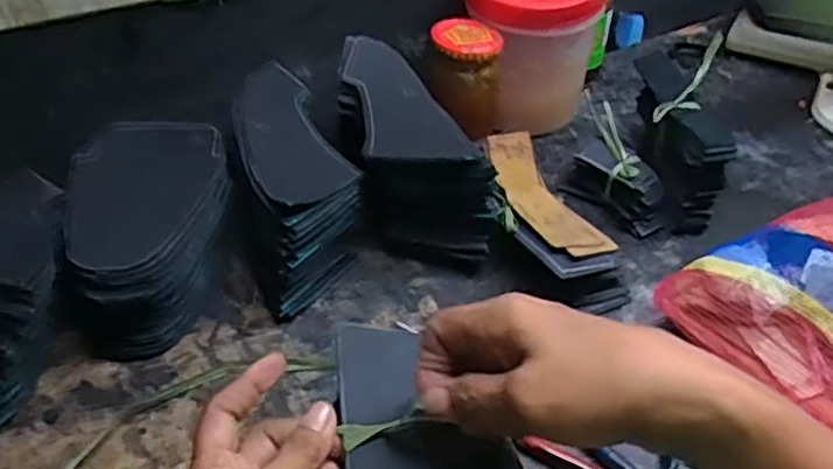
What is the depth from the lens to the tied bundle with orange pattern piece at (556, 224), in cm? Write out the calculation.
Opposite edges: (485, 139), (621, 308)
True size parallel to the image plane ~ 16.6 cm
Size in the image = sqrt((621 - 485)**2 + (308 - 139)**2) = 217 px
Focal length ~ 750 px
Distance = focal length * true size / size in the image = 750 * 16.6 / 217 = 57.4 cm
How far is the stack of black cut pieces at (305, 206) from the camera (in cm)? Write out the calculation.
Opposite edges: (270, 61), (308, 307)
True size parallel to the image plane ~ 19.1 cm
Size in the image = sqrt((308 - 270)**2 + (307 - 61)**2) = 249 px
Distance = focal length * true size / size in the image = 750 * 19.1 / 249 = 57.5 cm
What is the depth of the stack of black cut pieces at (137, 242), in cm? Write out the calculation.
Opposite edges: (146, 122), (146, 358)
True size parallel to the image plane ~ 16.8 cm
Size in the image = 358 - 122 = 236 px
Distance = focal length * true size / size in the image = 750 * 16.8 / 236 = 53.4 cm
